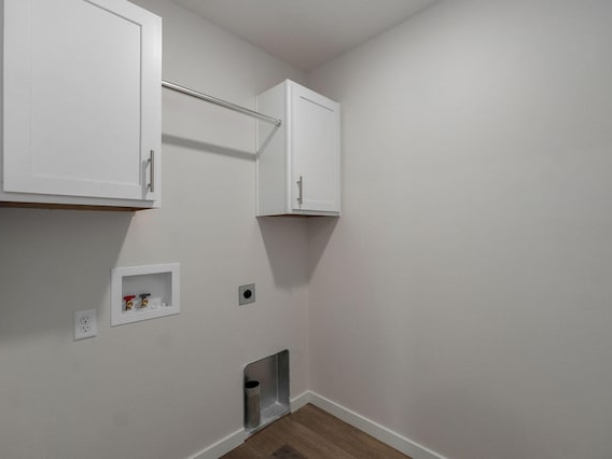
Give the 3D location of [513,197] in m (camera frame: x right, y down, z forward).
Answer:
(0.97, -0.15, 1.43)

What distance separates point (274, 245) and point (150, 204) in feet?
3.24

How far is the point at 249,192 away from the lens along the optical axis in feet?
6.61

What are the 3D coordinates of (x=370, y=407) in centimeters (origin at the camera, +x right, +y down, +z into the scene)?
(42, 116, 201)

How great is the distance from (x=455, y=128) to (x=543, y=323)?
1.03 metres

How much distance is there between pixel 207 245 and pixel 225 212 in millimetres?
224

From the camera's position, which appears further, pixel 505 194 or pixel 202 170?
pixel 202 170

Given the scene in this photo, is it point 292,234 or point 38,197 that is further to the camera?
point 292,234

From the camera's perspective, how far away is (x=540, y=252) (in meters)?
1.35

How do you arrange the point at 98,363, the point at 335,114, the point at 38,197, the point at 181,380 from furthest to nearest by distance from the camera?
the point at 335,114, the point at 181,380, the point at 98,363, the point at 38,197

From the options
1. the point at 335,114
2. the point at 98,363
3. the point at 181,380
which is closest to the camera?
the point at 98,363

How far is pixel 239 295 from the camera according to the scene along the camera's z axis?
1962mm

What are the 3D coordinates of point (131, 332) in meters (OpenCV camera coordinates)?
(-0.83, 0.49, 1.53)

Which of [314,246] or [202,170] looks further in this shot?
[314,246]

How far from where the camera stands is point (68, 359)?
1357 millimetres

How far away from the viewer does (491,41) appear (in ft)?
4.89

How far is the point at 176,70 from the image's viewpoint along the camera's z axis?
1.70 meters

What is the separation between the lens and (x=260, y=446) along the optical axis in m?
1.90

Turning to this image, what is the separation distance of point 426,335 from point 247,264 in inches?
45.4

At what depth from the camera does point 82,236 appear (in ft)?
4.59

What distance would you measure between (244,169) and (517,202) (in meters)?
1.51

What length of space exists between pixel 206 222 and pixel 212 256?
204mm

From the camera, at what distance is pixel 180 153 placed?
5.58ft
